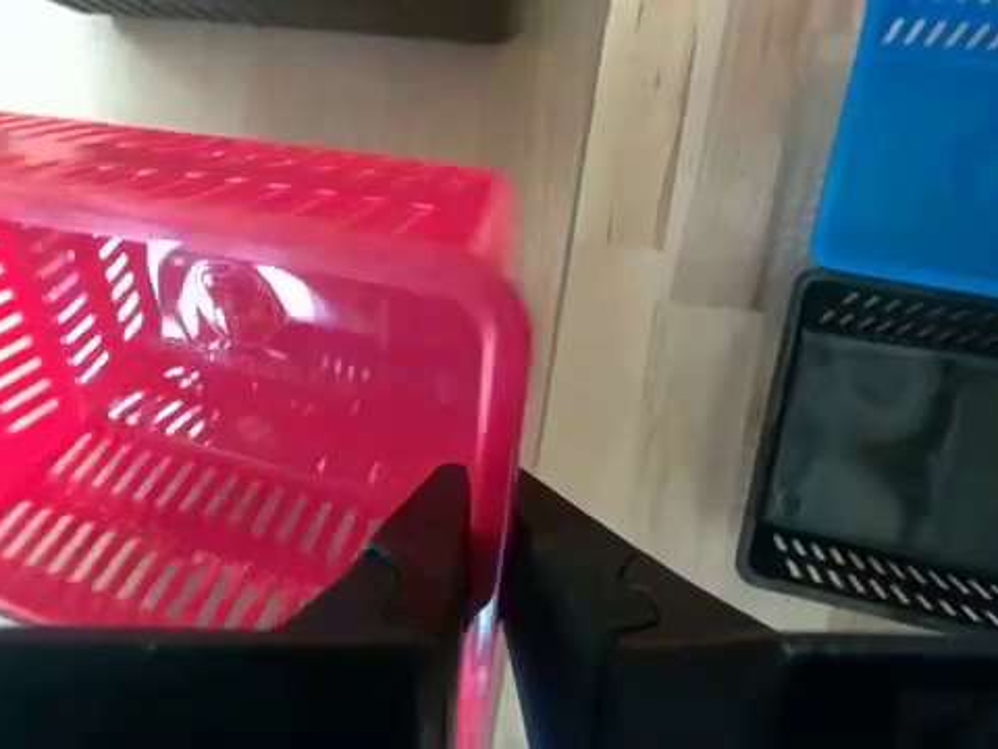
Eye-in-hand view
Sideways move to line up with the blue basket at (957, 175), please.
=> right by 20.0 centimetres
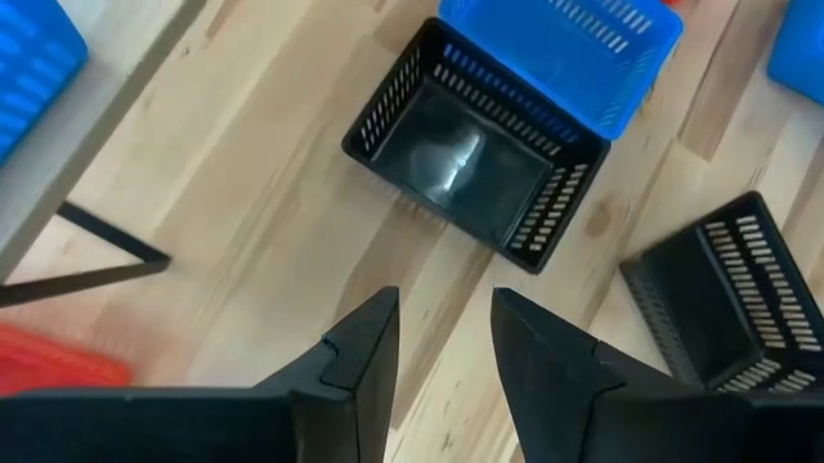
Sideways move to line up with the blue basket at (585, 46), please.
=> right by 13.5 centimetres
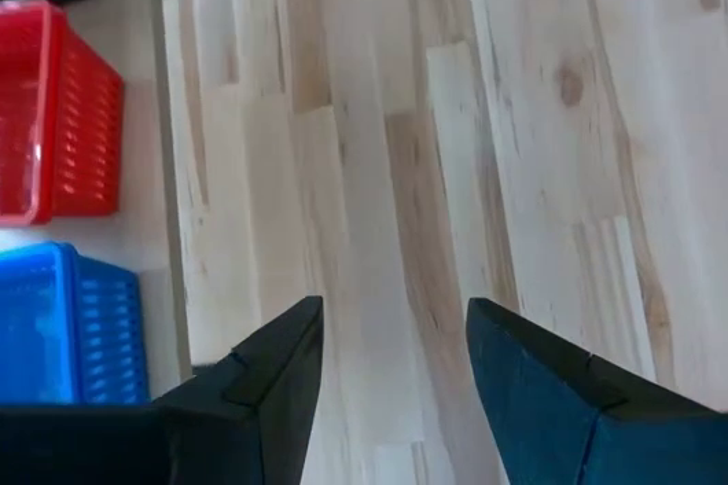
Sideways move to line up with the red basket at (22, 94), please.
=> left by 24.4 centimetres
